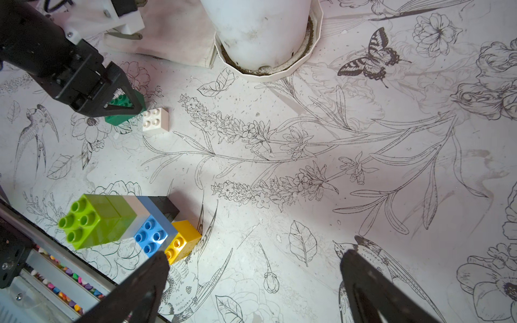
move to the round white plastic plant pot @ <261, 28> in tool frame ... 0.6 cm right, 11.8 cm up, 18.3 cm forward
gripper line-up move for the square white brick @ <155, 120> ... 15.2 cm left, 1.2 cm up
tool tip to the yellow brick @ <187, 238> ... 15.7 cm
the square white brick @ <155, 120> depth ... 27.7 cm
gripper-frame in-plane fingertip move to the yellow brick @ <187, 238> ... 8.3 cm left, 9.4 cm down
